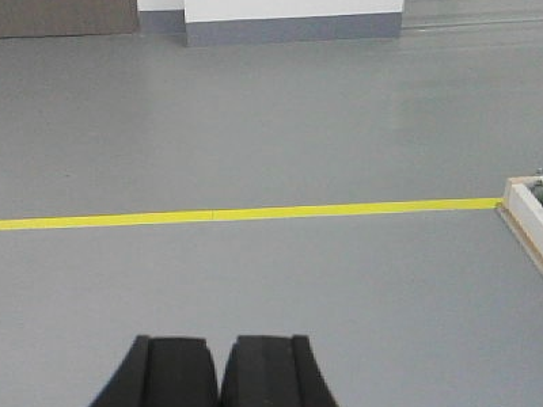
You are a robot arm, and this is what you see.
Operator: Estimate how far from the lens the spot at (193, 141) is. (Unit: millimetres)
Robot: 2201 millimetres
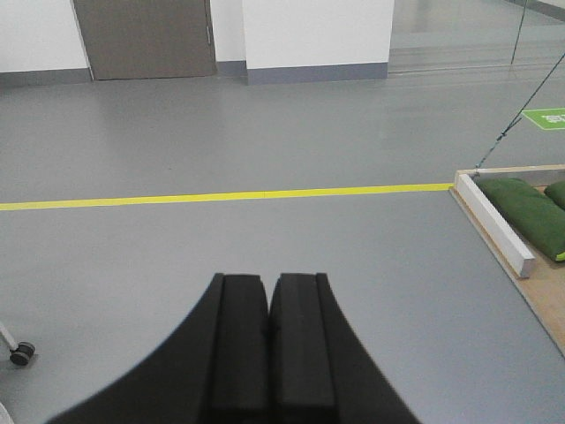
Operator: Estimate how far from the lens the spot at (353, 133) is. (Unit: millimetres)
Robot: 2274 millimetres
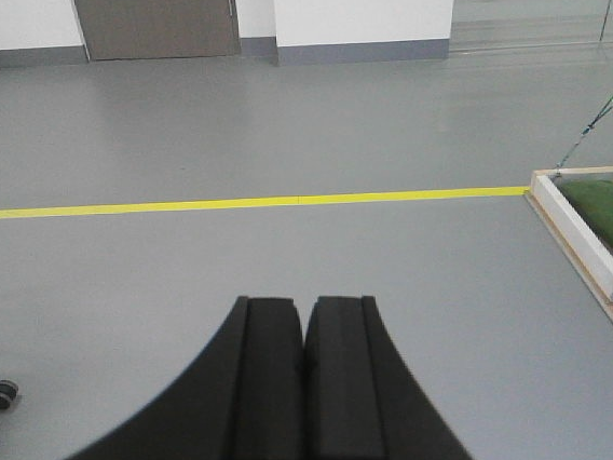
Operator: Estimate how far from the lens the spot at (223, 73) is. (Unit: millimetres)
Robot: 2920 millimetres
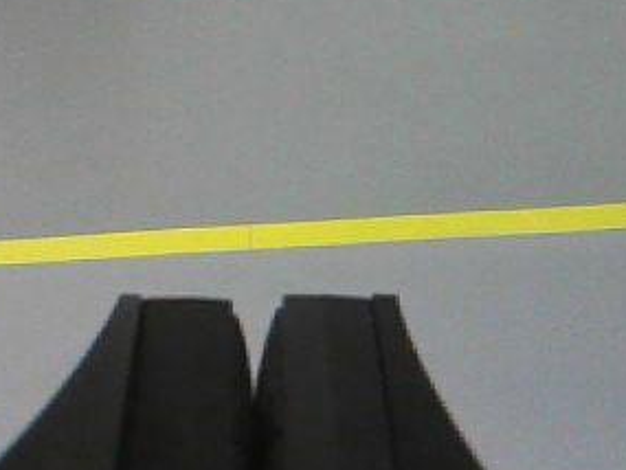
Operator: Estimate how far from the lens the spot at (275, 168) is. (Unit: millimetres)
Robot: 1662 millimetres
